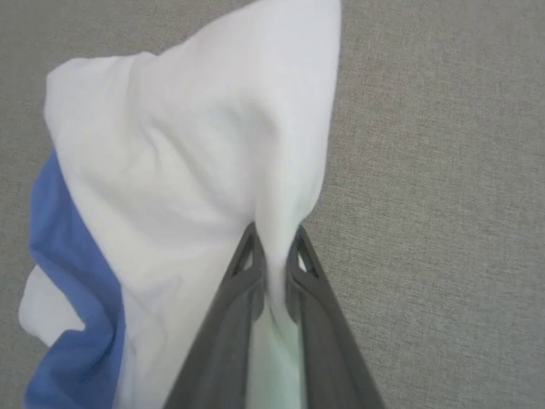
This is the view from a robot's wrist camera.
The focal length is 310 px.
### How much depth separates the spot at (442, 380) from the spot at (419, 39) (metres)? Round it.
0.06

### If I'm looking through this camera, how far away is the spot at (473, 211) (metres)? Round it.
0.17

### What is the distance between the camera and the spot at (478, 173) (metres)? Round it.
0.18

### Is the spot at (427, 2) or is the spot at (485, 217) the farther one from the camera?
spot at (427, 2)

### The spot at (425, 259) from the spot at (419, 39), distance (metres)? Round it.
0.15

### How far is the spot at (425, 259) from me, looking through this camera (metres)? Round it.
0.17

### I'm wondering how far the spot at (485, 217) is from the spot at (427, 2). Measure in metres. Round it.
0.16

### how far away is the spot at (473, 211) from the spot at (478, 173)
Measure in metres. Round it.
0.02

